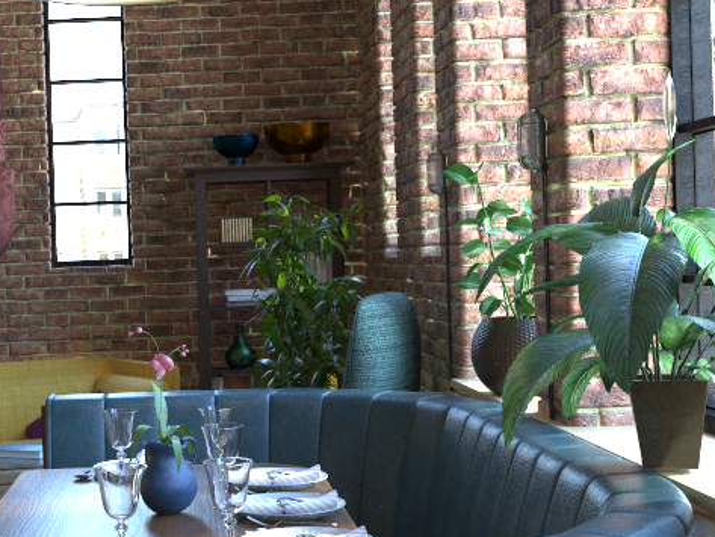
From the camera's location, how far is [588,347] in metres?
2.45

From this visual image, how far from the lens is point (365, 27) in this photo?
641 cm

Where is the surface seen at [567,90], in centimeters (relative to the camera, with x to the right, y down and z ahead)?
(47, -41, 319)

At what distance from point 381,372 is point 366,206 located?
218 centimetres

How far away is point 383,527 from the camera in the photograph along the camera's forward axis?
3.84 meters

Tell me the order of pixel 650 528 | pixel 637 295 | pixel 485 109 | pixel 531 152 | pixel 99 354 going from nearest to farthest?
pixel 650 528 < pixel 637 295 < pixel 531 152 < pixel 485 109 < pixel 99 354

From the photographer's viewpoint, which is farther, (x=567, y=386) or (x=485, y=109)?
(x=485, y=109)

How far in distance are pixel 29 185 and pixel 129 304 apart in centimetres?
78

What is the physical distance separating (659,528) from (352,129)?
4.78 meters

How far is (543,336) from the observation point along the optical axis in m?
2.57

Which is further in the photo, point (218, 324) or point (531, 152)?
point (218, 324)

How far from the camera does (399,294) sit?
4.75 metres

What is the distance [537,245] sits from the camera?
3445 millimetres

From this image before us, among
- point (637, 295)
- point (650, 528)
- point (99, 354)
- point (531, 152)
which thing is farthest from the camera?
point (99, 354)

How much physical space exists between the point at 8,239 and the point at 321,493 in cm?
367

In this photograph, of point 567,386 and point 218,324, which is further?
point 218,324

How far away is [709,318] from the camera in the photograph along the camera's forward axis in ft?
8.02

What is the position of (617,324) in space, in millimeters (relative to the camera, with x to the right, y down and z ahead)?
(424, 93, 2314)

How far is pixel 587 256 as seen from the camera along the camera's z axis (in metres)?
2.41

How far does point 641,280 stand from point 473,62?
2168 millimetres

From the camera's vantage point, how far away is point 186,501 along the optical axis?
299 cm

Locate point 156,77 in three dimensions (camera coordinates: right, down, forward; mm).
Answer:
(-998, -950, 6572)

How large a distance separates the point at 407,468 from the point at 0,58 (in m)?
3.65
